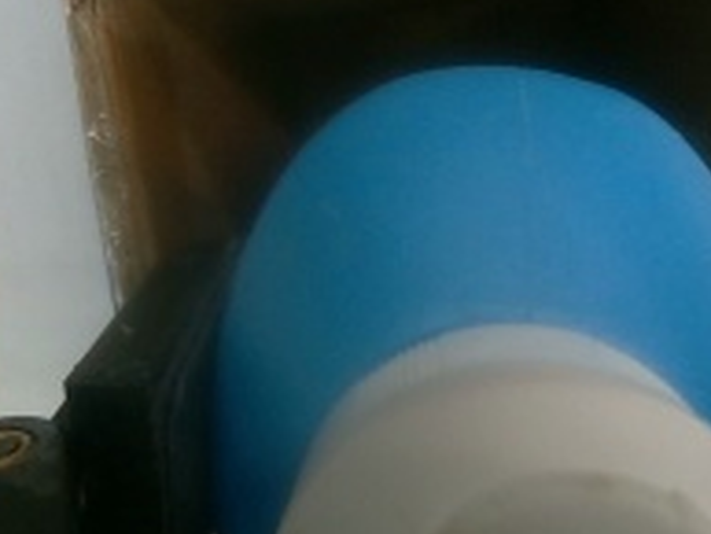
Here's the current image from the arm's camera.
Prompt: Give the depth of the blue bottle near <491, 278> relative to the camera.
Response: 2.9in

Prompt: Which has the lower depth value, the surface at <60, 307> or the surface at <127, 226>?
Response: the surface at <127, 226>

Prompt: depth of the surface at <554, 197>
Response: 3.0in

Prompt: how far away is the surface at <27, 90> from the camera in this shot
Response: 11.3in

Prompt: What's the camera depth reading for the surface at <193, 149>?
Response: 5.6in

